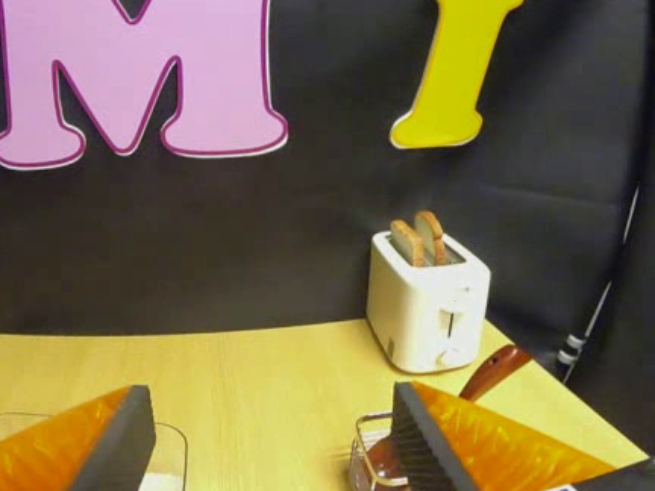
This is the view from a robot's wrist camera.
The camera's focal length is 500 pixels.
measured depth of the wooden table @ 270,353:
71 centimetres
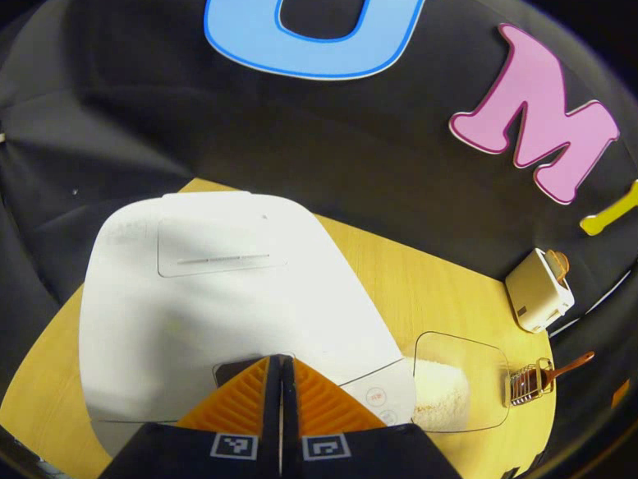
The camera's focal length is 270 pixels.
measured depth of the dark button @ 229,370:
14 centimetres
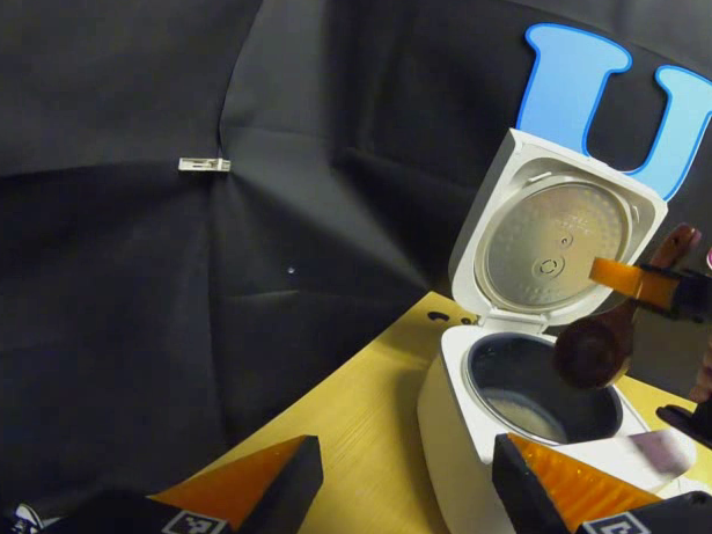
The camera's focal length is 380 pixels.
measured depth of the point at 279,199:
69 centimetres
